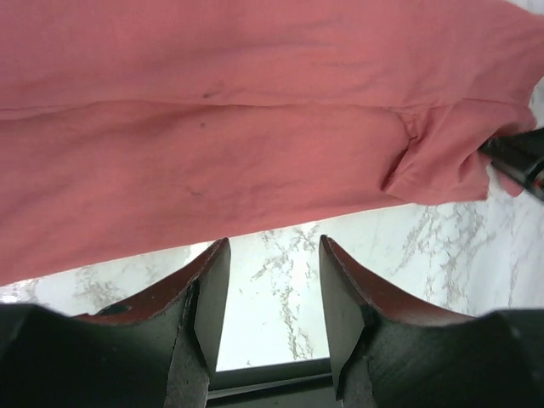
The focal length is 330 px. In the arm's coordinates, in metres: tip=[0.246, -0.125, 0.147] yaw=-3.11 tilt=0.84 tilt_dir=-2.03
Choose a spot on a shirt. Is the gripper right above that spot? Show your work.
Shirt: pixel (256, 127)
Going straight down, the gripper lands at: (195, 204)
Offset right in the image ≈ 0.052 m
Offset up in the image ≈ 0.061 m
Image right, in the arm's axes = (cos(yaw), sin(yaw)) = (cos(-3.11), sin(-3.11)) = (-1.000, -0.032)
Image up, in the arm's axes = (-sin(yaw), cos(yaw)) = (0.032, -1.000)
Move = offset right × image right + offset up × image up = 0.052 × (-1.000, -0.032) + 0.061 × (0.032, -1.000) = (-0.050, -0.063) m
Target = tip + move = (0.246, -0.125) + (-0.050, -0.063) = (0.196, -0.188) m
Length of the move = √((-0.050)² + (-0.063)²) = 0.080 m
Lined up (within 0.02 m)? 0.080 ≥ 0.02, so no
